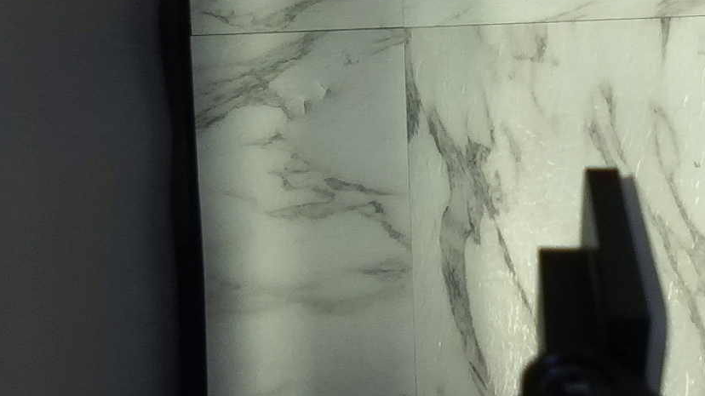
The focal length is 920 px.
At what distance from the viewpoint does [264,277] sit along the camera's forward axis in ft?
2.247

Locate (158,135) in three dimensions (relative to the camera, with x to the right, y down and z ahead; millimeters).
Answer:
(-135, -44, 693)

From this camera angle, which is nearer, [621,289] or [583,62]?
[621,289]

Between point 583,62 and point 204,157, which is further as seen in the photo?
point 204,157

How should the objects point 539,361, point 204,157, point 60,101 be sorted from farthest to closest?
point 204,157, point 60,101, point 539,361

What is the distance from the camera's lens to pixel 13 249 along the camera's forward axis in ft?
1.825

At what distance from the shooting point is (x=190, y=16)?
2.255ft

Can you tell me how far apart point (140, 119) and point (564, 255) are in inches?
22.67

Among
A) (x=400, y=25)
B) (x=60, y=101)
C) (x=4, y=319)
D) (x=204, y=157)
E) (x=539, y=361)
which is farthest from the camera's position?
(x=204, y=157)

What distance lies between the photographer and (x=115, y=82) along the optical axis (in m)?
0.646

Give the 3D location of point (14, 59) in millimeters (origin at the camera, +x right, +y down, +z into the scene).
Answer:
(-186, -78, 556)

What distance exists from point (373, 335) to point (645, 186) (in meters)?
0.220

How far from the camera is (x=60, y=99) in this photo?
0.595 metres

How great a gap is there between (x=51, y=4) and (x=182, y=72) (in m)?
0.121

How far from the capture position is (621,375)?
0.324 ft

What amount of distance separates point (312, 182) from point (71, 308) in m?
0.176

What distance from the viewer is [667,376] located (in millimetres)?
603

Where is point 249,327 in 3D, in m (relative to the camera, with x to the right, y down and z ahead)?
(-0.073, 0.094, 0.691)

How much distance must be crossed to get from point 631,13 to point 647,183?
114 mm

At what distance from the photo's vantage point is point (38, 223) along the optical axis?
1.887 feet

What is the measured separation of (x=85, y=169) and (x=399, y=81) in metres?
0.210

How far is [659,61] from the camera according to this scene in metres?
0.590

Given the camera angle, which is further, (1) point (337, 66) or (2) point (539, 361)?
(1) point (337, 66)
